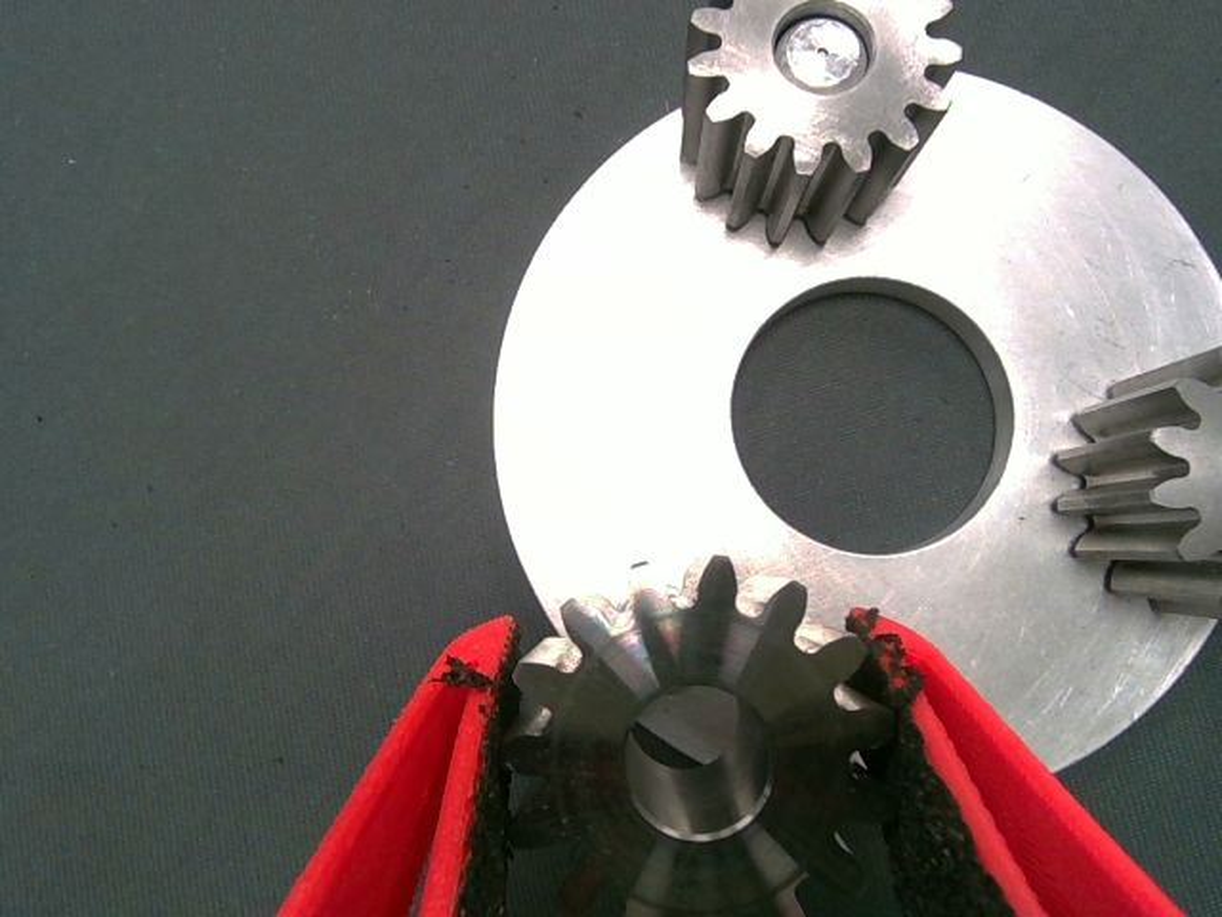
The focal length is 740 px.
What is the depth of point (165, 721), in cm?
13.1
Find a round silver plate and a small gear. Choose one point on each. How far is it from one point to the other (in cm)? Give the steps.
Round silver plate: pixel (1020, 230), depth: about 13.7 cm
Small gear: pixel (1152, 463), depth: about 11.0 cm
Offset in the image plane: about 4.4 cm
Depth offset = 13.7 - 11.0 = 2.7 cm
Distance = sqrt(offset in the image plane^2 + depth offset^2) = sqrt(4.4^2 + 2.7^2) = 5.2 cm
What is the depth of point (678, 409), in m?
0.14
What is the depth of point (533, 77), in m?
0.15
